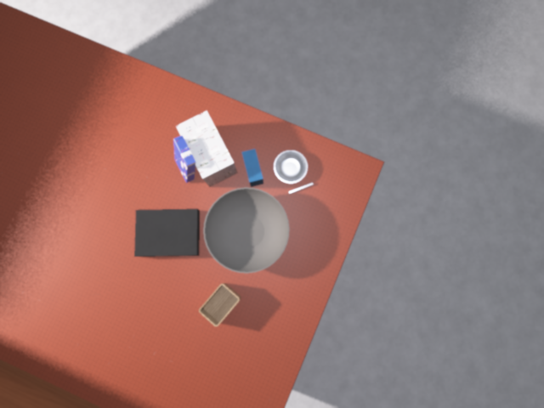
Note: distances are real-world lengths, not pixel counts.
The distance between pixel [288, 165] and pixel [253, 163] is 103 mm.
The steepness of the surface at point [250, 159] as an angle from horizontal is 0°.
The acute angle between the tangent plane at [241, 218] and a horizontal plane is 3°.
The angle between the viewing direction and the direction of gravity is 8°.
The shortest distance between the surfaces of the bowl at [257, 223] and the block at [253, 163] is 13 mm.
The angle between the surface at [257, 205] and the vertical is 49°.
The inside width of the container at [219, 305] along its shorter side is 51 mm.
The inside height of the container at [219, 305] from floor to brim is 50 mm.
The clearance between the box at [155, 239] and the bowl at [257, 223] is 30 mm.
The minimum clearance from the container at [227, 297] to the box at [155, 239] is 88 mm.
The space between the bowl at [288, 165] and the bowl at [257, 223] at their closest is 61 mm.
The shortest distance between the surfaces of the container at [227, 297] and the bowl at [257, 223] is 37 mm.
